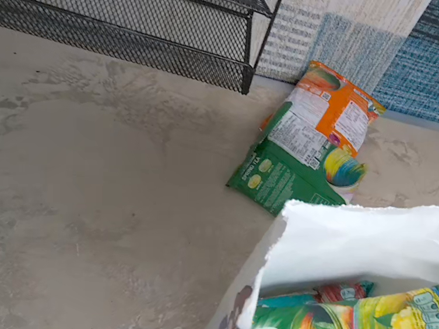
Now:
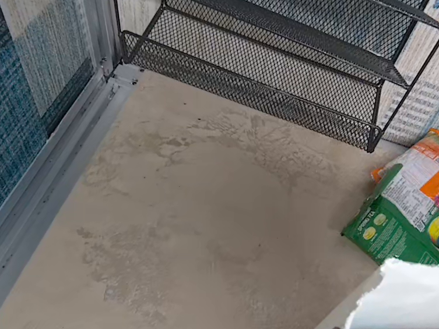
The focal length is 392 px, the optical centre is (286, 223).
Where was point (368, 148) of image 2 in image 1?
[242, 90]
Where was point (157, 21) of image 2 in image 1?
out of view
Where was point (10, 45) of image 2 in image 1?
out of view
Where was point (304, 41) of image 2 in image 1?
out of view
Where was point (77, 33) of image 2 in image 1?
out of view
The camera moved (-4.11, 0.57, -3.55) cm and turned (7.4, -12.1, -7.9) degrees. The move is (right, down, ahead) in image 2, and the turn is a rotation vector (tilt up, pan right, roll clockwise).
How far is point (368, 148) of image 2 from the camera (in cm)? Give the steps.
Match in image 1: (242, 90)
Lens distortion: small, but non-square pixels can throw off triangulation
Depth by eye ≈ 49.8 cm
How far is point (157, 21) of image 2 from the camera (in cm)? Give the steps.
Match in image 1: out of view, so can't triangulate
Depth by eye ≈ 52.1 cm
